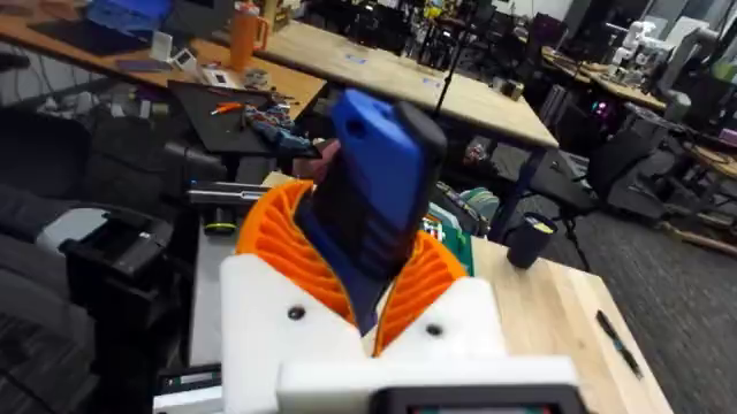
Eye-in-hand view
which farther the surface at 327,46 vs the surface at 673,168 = the surface at 673,168
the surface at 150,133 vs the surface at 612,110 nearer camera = the surface at 150,133
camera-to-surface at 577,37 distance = 456 centimetres
